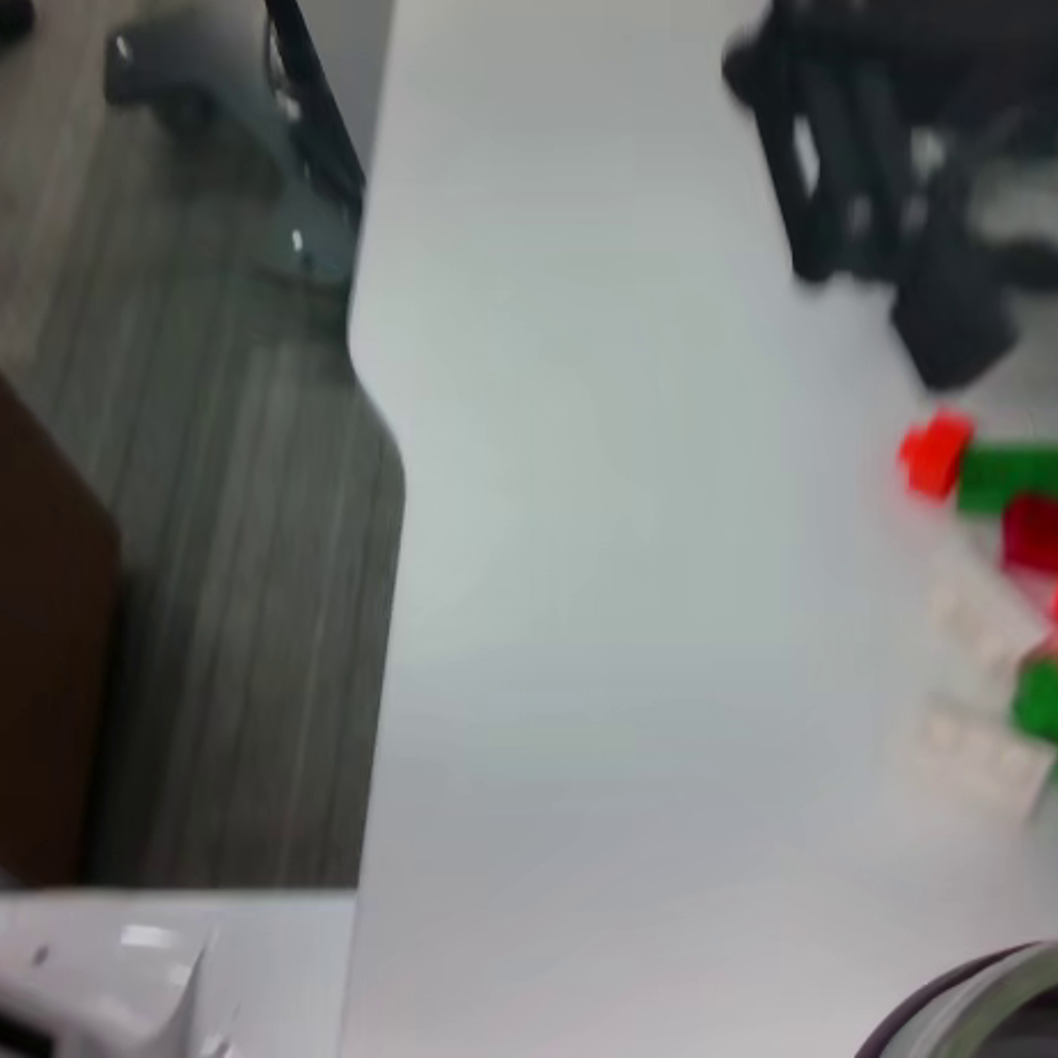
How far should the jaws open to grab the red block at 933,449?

0.014 m

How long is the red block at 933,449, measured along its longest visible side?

0.021 m

